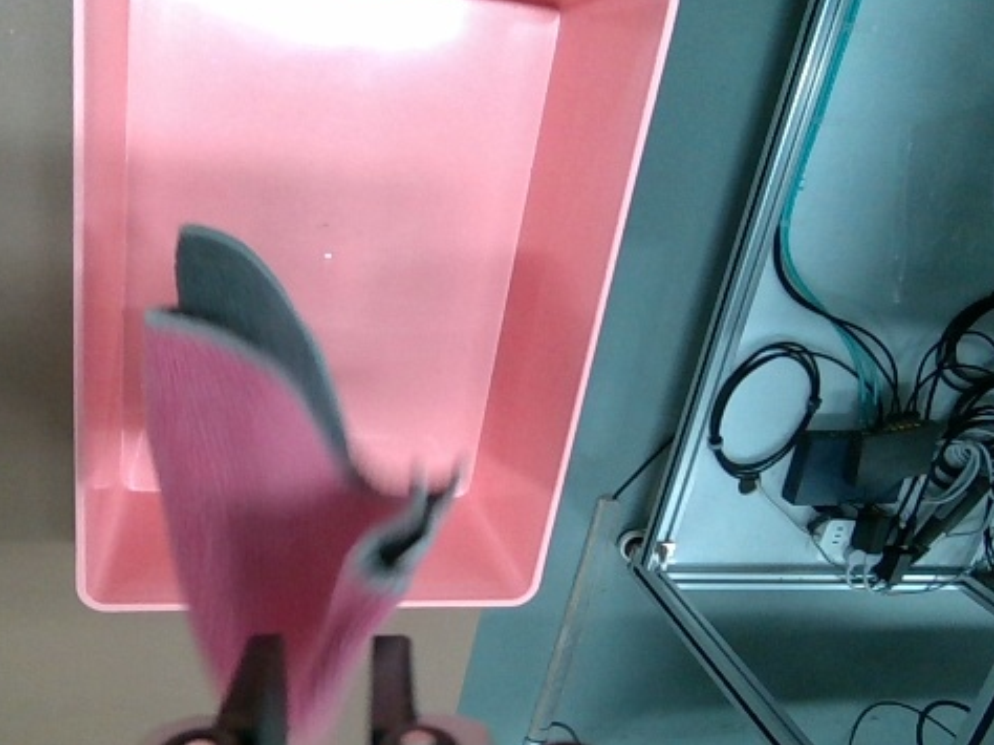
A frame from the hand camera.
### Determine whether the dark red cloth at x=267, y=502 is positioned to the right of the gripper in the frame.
no

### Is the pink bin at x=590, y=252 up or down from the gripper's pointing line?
up

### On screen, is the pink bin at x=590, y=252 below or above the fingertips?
above

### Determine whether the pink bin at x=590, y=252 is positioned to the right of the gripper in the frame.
yes

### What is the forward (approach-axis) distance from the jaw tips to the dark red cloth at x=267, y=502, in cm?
6.9 cm

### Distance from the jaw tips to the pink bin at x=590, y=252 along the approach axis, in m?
0.247 m

